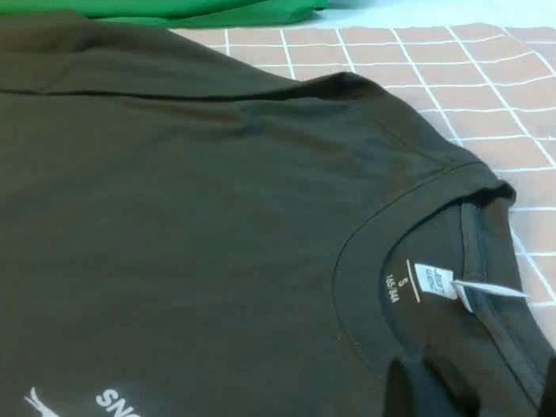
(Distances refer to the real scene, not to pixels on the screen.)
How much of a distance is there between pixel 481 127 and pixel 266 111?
0.477 feet

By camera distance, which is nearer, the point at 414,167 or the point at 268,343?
the point at 268,343

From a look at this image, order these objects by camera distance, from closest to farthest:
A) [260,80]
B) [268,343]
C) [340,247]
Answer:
[268,343] < [340,247] < [260,80]

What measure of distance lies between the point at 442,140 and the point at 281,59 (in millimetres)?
161

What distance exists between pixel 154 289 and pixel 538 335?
0.593 feet

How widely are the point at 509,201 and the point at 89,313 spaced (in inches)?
9.52

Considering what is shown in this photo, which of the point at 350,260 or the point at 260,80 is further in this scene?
the point at 260,80

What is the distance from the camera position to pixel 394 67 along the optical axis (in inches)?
22.55

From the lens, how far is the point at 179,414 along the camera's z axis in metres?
0.295

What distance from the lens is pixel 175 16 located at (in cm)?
58.6

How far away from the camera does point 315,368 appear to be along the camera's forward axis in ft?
1.049

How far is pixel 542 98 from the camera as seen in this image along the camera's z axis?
54.3 centimetres

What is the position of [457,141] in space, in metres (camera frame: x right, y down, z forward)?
(0.117, -0.044, 0.488)

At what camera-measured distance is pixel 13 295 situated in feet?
1.123

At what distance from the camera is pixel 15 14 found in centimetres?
55.0

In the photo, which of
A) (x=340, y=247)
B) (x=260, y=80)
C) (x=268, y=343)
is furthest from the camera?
(x=260, y=80)

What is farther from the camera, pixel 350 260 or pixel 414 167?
pixel 414 167

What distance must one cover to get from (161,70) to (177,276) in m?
0.226

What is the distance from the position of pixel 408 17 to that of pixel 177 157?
0.974 ft

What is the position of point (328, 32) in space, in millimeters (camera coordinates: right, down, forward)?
(42, -149, 619)

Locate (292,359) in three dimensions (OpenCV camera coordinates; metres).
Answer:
(0.006, 0.067, 0.323)

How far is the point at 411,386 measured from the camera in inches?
4.24

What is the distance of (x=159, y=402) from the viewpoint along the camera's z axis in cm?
29.9
